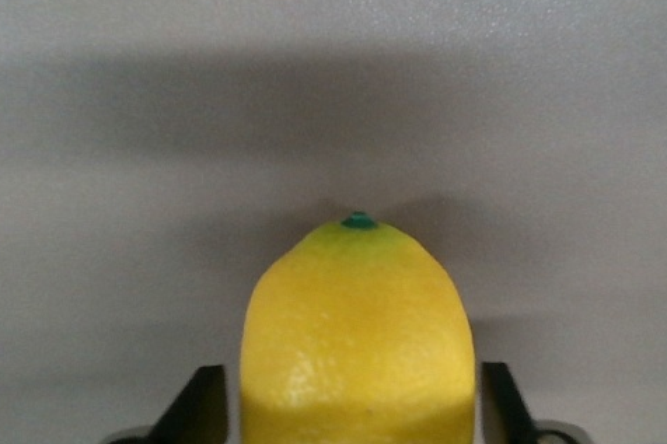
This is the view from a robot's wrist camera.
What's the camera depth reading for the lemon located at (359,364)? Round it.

The lemon located at (359,364) sits 11 cm from the camera.

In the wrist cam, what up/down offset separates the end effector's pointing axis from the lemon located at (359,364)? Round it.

Measured in the wrist cam image, the lemon located at (359,364)'s vertical distance from the end effector's aim line is 3 cm up.

